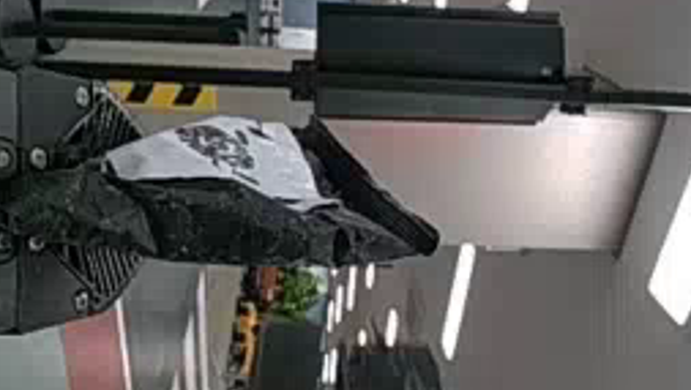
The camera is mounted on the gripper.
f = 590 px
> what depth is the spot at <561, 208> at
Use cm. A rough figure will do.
Around 269cm.
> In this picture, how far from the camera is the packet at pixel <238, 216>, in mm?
Estimated at 267mm.
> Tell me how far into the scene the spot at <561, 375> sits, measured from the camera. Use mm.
It's 3361mm away.
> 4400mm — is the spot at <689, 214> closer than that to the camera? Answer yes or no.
Yes
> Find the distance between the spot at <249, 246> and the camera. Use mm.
269mm from the camera.
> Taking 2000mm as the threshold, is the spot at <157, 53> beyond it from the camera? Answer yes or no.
Yes
